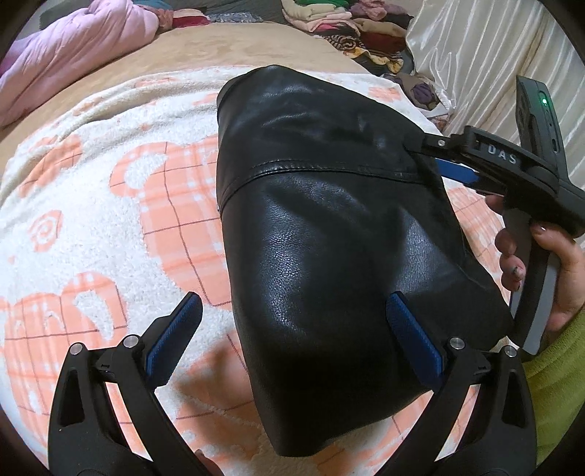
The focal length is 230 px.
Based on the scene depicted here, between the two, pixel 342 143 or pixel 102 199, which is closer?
pixel 342 143

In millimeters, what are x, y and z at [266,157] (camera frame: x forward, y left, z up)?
(127, 15, 44)

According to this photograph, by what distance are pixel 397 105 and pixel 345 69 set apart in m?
0.244

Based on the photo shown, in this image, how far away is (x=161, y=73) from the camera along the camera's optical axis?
0.324 m

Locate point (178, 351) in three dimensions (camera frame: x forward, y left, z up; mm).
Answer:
(80, 50, -52)

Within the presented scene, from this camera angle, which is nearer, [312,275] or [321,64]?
[312,275]

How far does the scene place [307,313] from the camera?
0.298 ft

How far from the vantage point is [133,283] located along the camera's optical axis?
151 millimetres

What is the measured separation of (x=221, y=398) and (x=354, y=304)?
121 mm

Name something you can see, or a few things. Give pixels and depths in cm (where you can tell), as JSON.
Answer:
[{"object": "blanket", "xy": [91, 205]}, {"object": "folded black leather jacket", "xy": [329, 227], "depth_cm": 11.1}]

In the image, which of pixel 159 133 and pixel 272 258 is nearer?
pixel 272 258

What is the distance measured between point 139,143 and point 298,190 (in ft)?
0.842

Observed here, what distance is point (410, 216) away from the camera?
0.441 ft

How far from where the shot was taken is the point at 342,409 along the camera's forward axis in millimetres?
80

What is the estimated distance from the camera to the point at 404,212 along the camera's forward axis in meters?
0.134

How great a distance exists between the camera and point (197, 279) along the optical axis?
0.170m

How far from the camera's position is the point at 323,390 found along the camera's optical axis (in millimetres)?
82

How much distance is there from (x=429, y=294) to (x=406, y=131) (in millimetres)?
144
